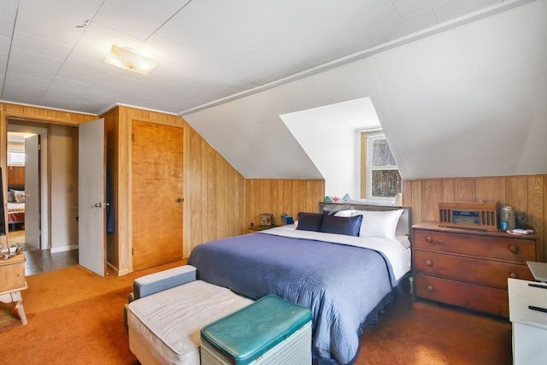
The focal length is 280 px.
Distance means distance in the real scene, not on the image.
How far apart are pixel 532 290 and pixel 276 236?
2.07 meters

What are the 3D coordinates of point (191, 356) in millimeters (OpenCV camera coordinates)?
(-425, 903, 1465)

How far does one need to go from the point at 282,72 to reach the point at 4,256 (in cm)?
297

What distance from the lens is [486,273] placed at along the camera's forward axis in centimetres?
239

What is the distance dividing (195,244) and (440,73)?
3.92 meters

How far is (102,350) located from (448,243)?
9.73 feet

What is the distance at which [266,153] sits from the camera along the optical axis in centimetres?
410

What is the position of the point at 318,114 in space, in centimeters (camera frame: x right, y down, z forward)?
(58, -87, 362)

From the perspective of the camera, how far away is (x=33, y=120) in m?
3.65

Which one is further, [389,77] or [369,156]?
[369,156]

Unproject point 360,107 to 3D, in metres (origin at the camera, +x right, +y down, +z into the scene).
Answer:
(0.99, -0.85, 3.20)

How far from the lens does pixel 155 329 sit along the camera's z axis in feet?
5.42

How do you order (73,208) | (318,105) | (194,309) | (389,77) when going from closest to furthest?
(194,309) → (389,77) → (318,105) → (73,208)

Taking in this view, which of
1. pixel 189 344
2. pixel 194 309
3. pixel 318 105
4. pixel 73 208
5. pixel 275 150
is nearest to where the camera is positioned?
pixel 189 344

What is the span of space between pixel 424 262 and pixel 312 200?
1.74 metres

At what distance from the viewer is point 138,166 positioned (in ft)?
12.4

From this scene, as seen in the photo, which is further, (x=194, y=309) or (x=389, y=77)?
(x=389, y=77)

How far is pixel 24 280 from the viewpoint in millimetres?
2459

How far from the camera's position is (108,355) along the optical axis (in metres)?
2.01

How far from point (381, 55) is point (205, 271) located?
2292 millimetres

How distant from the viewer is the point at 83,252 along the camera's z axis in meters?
3.95

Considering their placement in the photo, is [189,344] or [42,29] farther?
[42,29]

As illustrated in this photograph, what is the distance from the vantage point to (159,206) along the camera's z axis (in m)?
4.04
